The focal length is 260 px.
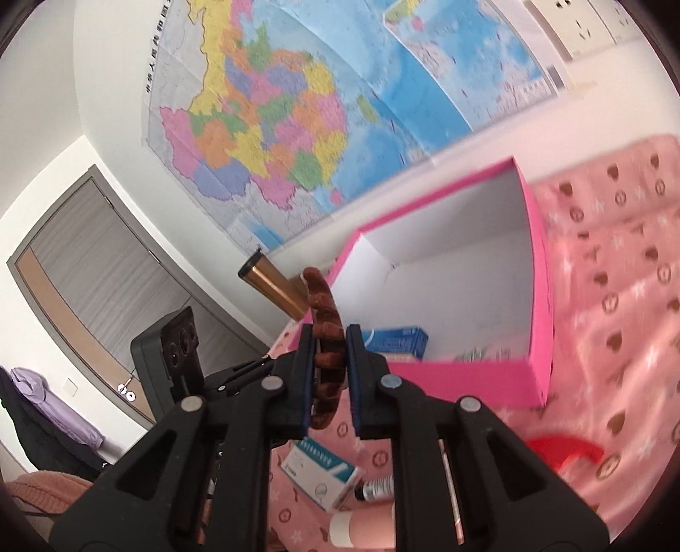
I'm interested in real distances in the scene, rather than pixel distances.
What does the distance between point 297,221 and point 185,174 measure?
43.8 centimetres

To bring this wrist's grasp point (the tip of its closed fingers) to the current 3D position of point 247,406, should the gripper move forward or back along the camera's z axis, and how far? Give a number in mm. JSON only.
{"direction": "back", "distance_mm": 63}

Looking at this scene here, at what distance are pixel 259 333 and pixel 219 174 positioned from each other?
1.185m

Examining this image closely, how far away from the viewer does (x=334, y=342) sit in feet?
0.366

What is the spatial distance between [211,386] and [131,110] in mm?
938

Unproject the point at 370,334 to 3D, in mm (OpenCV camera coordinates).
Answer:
(56, 95, 352)

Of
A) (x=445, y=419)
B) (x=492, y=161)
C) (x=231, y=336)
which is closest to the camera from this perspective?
(x=445, y=419)

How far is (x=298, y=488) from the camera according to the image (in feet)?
0.749

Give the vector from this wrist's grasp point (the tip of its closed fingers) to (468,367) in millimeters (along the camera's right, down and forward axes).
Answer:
(85, 26, 7)

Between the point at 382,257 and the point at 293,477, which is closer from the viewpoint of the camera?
the point at 293,477

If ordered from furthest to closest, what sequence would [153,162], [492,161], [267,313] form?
[267,313]
[153,162]
[492,161]

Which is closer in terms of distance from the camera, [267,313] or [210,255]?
[210,255]

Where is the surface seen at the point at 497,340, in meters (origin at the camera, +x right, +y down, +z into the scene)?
(0.173, 0.077, 0.222)

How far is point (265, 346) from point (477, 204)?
60.66 inches

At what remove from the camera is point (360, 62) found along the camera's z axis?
26.3cm

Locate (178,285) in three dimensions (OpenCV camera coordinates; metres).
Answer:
(-0.892, 0.116, 1.353)

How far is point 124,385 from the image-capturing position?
1025 mm

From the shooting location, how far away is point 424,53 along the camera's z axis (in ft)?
0.713

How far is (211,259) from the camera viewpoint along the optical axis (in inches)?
44.60

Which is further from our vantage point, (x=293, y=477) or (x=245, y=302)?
(x=245, y=302)

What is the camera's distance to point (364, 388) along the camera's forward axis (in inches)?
3.03

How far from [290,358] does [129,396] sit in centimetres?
162.8

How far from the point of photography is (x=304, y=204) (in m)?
0.535

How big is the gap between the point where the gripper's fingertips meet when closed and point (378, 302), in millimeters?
320

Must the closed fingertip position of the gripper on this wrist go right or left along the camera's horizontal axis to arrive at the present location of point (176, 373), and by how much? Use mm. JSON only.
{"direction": "left", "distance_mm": 106}

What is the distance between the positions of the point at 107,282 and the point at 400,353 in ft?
5.232

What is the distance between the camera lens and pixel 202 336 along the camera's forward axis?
138.1cm
